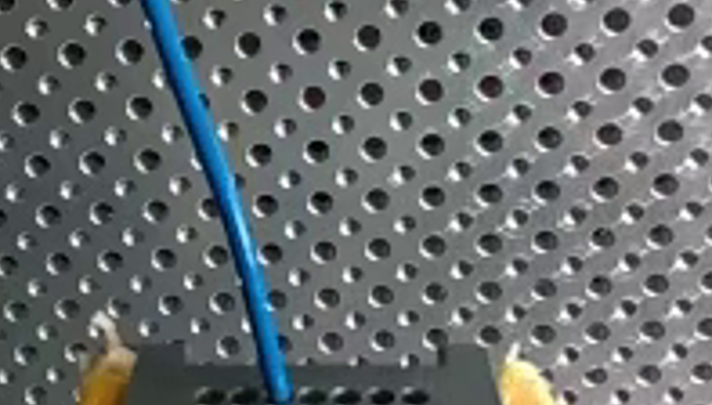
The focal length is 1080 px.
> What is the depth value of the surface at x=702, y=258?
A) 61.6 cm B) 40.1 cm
B
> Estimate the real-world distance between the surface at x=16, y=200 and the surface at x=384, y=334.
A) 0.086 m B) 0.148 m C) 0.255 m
B
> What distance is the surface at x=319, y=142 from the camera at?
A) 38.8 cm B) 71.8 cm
A
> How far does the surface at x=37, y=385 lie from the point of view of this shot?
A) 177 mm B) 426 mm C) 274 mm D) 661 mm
B
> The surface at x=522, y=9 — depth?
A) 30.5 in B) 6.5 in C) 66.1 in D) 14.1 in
D
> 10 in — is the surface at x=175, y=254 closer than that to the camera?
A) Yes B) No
B
